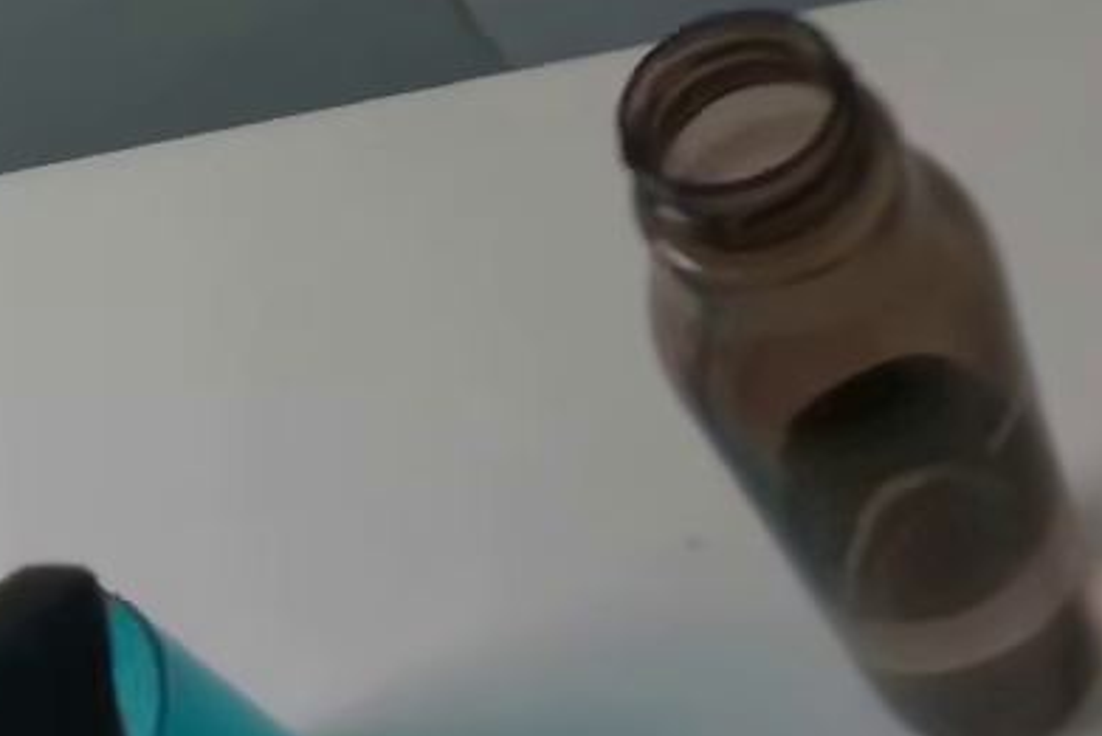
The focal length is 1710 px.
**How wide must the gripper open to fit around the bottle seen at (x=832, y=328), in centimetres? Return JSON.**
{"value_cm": 6.0}

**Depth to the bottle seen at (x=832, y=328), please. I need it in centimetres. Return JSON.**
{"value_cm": 28.7}

